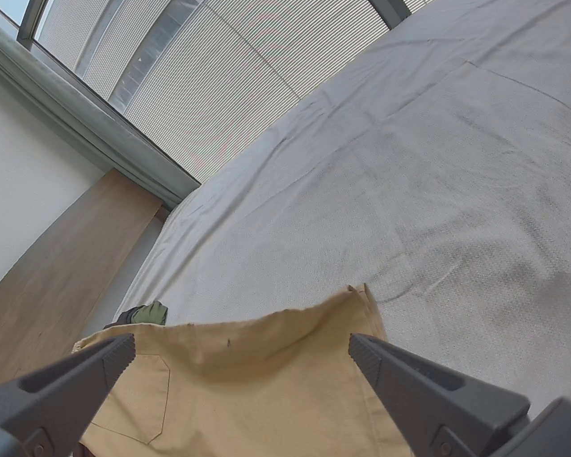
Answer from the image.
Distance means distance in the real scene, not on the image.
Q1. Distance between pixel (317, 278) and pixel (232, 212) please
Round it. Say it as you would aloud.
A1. Thirty-eight centimetres

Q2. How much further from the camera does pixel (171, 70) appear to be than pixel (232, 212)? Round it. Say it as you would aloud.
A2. Thirty-three centimetres

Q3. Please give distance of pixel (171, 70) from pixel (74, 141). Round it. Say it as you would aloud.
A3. Seventy-five centimetres

